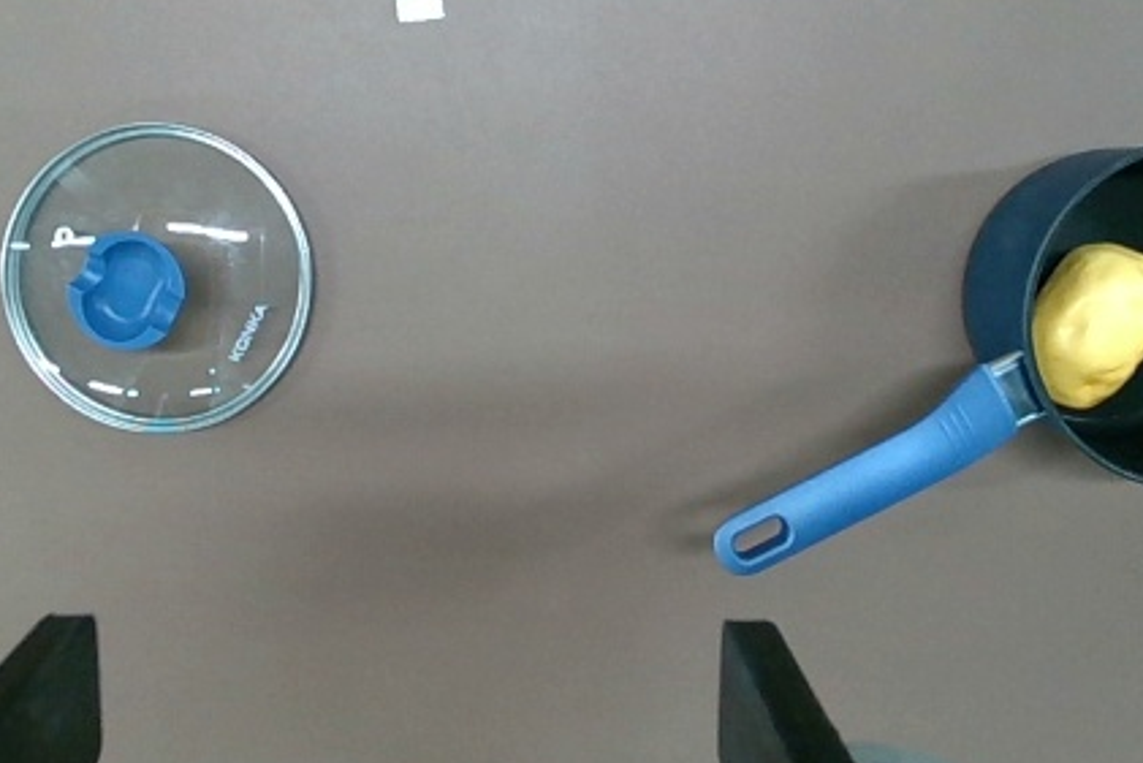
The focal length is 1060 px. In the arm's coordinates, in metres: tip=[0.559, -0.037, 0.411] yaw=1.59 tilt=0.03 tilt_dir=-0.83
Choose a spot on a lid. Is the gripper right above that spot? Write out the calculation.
Lid: pixel (156, 251)
Where the gripper would land: (480, 273)
Gap right in the image ≈ -0.160 m
Gap up in the image ≈ 0.021 m
Image right, in the arm's axes = (cos(yaw), sin(yaw)) = (cos(1.59), sin(1.59)) = (-0.019, 1.000)
Image up, in the arm's axes = (-sin(yaw), cos(yaw)) = (-1.000, -0.019)
Move = gap right · image right + gap up · image up = -0.160 · (-0.019, 1.000) + 0.021 · (-1.000, -0.019) = (-0.018, -0.160) m
Target = tip + move = (0.559, -0.037) + (-0.018, -0.160) = (0.541, -0.197) m
Length of the move = √((-0.018)² + (-0.160)²) = 0.161 m
Lined up (within 0.02 m)? 0.161 ≥ 0.02, so no
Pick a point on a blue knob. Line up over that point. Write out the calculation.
Blue knob: pixel (126, 297)
Where the gripper would land: (480, 273)
Gap right in the image ≈ -0.176 m
Gap up in the image ≈ -0.002 m
Image right, in the arm's axes = (cos(yaw), sin(yaw)) = (cos(1.59), sin(1.59)) = (-0.019, 1.000)
Image up, in the arm's axes = (-sin(yaw), cos(yaw)) = (-1.000, -0.019)
Move = gap right · image right + gap up · image up = -0.176 · (-0.019, 1.000) + (-0.002) · (-1.000, -0.019) = (0.005, -0.176) m
Target = tip + move = (0.559, -0.037) + (0.005, -0.176) = (0.564, -0.213) m
Length of the move = √(0.005² + (-0.176)²) = 0.176 m
Lined up already (within 0.02 m)? 0.176 ≥ 0.02, so no
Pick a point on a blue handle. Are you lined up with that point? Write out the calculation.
Blue handle: pixel (989, 405)
Where the gripper would land: (480, 273)
Gap right in the image ≈ 0.244 m
Gap up in the image ≈ -0.056 m
Image right, in the arm's axes = (cos(yaw), sin(yaw)) = (cos(1.59), sin(1.59)) = (-0.019, 1.000)
Image up, in the arm's axes = (-sin(yaw), cos(yaw)) = (-1.000, -0.019)
Move = gap right · image right + gap up · image up = 0.244 · (-0.019, 1.000) + (-0.056) · (-1.000, -0.019) = (0.051, 0.245) m
Target = tip + move = (0.559, -0.037) + (0.051, 0.245) = (0.610, 0.208) m
Length of the move = √(0.051² + 0.245²) = 0.250 m
Lined up (within 0.02 m)? 0.250 ≥ 0.02, so no
